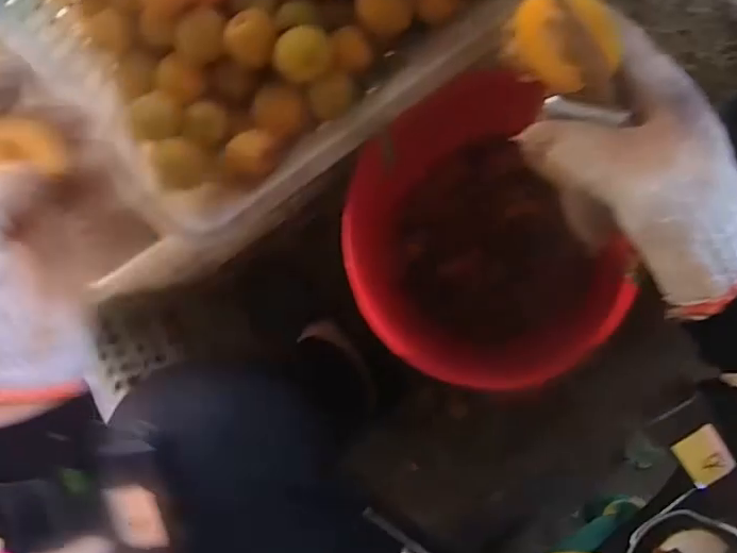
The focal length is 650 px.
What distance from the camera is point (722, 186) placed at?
0.23m

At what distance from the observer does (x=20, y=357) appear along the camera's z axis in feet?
0.77

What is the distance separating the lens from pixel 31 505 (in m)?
0.24

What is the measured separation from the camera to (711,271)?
233mm

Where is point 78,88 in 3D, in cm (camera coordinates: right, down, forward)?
(-21.9, -14.3, 44.8)

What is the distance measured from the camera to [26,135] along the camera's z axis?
0.26 m

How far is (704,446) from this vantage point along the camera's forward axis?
26.4cm

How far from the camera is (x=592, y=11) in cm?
22.0

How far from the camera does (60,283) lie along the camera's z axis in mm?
269

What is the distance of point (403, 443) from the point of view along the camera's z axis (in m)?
0.78

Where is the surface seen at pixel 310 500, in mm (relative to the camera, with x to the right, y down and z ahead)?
(-38, 166, 460)
